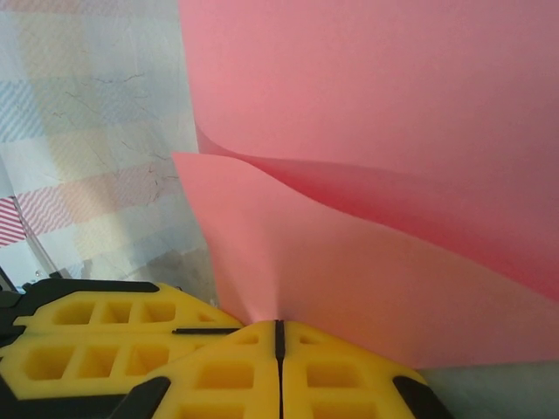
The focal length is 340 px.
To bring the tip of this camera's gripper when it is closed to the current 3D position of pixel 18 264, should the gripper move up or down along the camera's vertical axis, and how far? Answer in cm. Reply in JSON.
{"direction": "down", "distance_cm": 4.6}

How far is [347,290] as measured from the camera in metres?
0.070

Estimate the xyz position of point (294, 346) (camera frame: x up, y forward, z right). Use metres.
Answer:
(-0.030, 0.075, 0.004)

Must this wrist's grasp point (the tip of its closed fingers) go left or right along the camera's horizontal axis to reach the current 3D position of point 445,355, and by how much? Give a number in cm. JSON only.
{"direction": "right", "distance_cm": 2.8}

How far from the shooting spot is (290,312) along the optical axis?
3.45 inches

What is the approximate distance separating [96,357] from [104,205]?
110mm

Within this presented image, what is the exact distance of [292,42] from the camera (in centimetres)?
6.2

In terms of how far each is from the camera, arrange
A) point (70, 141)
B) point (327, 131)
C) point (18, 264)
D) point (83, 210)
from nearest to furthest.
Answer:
1. point (327, 131)
2. point (70, 141)
3. point (83, 210)
4. point (18, 264)

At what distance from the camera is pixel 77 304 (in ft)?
0.347

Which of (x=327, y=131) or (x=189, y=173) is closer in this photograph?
(x=327, y=131)

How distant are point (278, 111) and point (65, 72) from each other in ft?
0.456

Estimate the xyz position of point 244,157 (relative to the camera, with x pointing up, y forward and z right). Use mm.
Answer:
(13, 83, -7)

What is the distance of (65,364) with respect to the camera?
0.090 m

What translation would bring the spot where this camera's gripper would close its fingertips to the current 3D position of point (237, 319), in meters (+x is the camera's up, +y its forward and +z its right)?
(0.000, 0.017, -0.014)

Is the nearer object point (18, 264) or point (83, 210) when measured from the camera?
point (83, 210)

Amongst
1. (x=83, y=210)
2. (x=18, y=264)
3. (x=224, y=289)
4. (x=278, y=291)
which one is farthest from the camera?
(x=18, y=264)

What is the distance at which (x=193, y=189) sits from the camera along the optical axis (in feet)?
0.332

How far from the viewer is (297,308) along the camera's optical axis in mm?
85

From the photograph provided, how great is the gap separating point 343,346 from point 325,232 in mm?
26

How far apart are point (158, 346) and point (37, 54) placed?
17.5 centimetres

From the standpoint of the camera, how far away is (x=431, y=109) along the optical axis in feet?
0.160

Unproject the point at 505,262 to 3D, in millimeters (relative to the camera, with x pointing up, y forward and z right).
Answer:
(-7, 48, 32)

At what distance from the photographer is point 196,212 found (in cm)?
10.4

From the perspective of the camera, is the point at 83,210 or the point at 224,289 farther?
the point at 83,210

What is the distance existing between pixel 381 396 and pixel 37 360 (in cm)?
8.5

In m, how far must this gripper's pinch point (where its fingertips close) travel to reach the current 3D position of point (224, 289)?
0.025

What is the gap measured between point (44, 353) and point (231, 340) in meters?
0.052
